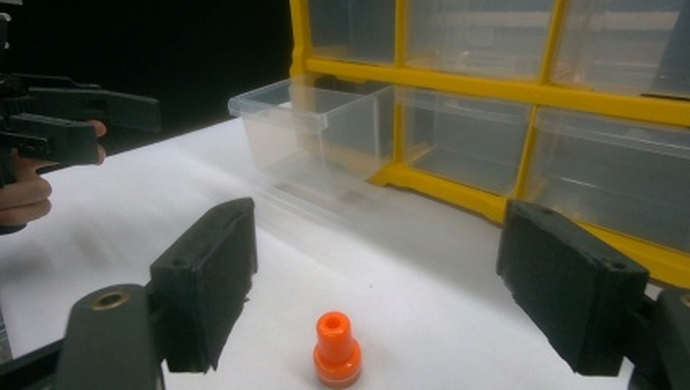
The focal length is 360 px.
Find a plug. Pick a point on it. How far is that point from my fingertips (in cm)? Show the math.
Where the fingertips would meet: at (372, 215), depth ≈ 11.2 cm
Plug: at (337, 348), depth ≈ 17.7 cm
Ahead = object depth - fingertip depth = 17.7 - 11.2 = 6.5 cm
Right of the fingertips ≈ -1.2 cm
Down from the fingertips ≈ 7.1 cm
Total distance = √(ahead² + right² + down²) = √(6.5² + (-1.2)² + 7.1²) = 9.7 cm
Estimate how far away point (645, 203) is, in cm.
23.2
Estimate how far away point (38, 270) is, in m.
0.29
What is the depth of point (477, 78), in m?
0.28
